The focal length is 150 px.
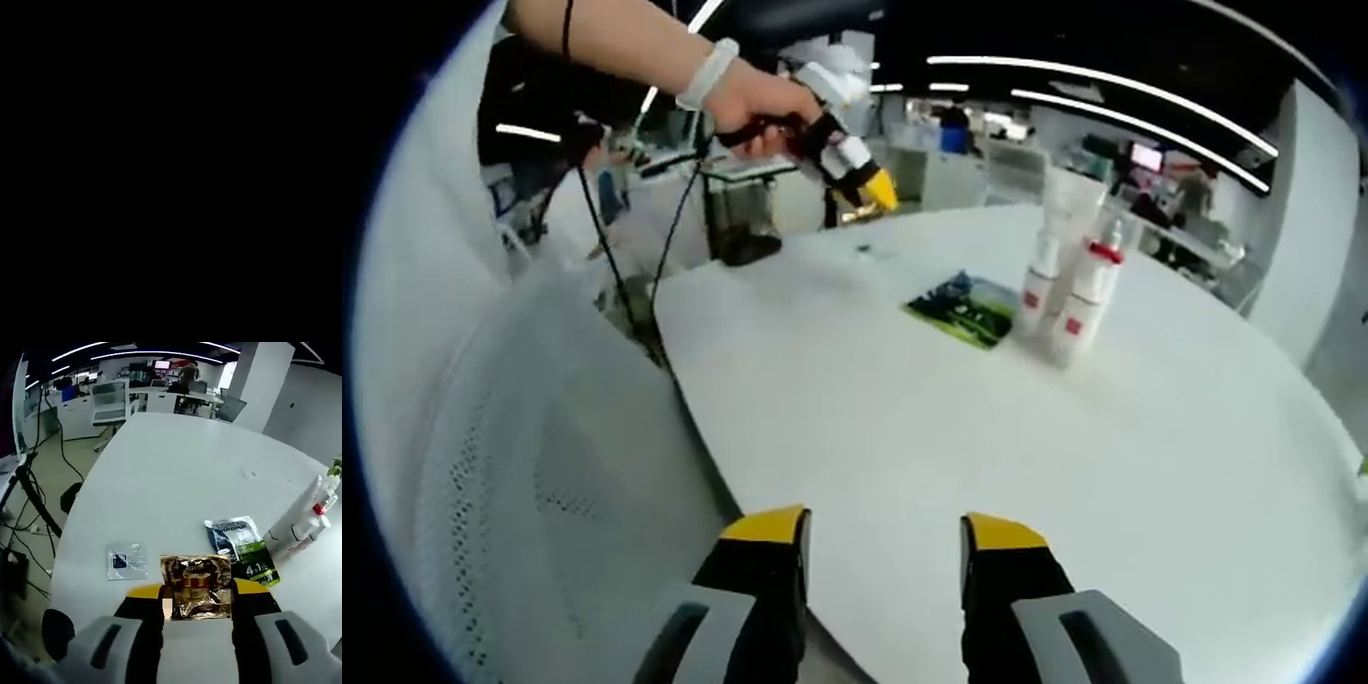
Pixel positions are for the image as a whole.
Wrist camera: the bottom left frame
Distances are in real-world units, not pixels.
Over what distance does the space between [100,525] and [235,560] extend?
0.246 m

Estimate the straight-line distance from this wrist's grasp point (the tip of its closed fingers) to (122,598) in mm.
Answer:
130

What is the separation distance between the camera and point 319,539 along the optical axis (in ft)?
0.896

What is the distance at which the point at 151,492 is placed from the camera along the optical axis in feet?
1.041

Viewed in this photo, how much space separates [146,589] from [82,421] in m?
2.512

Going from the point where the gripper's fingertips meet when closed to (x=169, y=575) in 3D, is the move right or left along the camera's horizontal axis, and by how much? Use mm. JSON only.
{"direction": "left", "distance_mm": 20}

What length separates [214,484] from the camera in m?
0.355

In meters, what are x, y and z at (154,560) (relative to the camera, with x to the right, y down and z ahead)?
(-0.026, 0.073, 0.226)

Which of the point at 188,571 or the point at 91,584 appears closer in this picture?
the point at 188,571

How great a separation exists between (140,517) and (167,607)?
0.650ft

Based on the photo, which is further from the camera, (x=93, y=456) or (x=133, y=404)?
(x=93, y=456)

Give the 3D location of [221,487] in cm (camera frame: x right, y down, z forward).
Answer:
(12.3, -6.3, 35.2)

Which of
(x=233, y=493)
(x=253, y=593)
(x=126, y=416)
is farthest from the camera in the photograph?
(x=126, y=416)

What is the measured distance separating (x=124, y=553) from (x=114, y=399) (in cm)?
170.0

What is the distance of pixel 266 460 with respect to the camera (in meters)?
0.513

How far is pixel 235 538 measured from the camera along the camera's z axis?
0.256 m

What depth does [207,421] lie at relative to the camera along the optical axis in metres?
0.718

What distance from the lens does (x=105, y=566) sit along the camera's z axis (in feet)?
0.687

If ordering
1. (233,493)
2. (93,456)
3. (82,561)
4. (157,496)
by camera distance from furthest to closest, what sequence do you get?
(93,456) > (233,493) > (157,496) > (82,561)

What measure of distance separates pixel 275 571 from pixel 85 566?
1.092ft

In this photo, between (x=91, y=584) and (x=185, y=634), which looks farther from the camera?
(x=91, y=584)

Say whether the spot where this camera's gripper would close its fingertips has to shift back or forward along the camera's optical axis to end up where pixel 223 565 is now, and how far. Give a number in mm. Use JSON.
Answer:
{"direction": "back", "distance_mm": 26}

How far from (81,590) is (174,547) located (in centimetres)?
17.3

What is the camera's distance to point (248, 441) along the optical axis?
61.3cm

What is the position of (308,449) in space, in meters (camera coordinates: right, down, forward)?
(2.298, -1.138, 1.590)

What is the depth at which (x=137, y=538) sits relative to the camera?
246mm

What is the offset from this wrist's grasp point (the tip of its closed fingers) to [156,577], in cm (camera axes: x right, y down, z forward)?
(-4.2, 4.5, 8.6)
